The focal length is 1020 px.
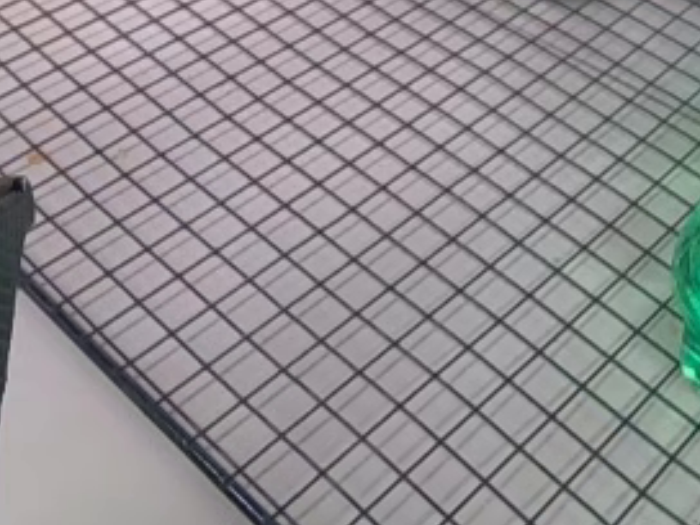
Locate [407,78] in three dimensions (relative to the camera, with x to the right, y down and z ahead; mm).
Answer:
(18, -59, 325)

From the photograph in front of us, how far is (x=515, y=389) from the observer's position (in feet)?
0.818

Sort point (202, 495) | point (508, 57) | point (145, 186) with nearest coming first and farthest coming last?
point (202, 495) → point (145, 186) → point (508, 57)

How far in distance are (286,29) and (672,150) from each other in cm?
12.9

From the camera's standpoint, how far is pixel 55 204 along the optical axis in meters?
0.273

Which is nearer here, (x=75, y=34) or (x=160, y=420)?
(x=160, y=420)

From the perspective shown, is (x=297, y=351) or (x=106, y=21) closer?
(x=297, y=351)

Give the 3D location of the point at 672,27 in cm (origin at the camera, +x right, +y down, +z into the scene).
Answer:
(11.3, -8.3, 35.7)

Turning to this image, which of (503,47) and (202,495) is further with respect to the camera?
(503,47)

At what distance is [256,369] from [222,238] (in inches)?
1.70

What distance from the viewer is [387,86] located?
322mm

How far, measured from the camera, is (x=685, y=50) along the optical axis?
1.147ft

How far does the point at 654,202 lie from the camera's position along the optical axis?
0.978 ft

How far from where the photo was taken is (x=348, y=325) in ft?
0.844

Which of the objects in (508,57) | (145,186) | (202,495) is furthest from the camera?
(508,57)

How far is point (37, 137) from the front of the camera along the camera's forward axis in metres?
0.290

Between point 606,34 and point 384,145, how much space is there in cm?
10.2

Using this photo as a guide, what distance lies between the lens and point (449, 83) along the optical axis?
0.325 m

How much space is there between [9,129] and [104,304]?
7.3 centimetres

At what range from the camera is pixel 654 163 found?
12.17 inches

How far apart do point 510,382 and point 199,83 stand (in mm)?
135

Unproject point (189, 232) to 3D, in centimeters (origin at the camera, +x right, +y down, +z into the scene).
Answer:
(-4.3, -0.8, 27.1)

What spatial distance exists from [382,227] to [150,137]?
74mm
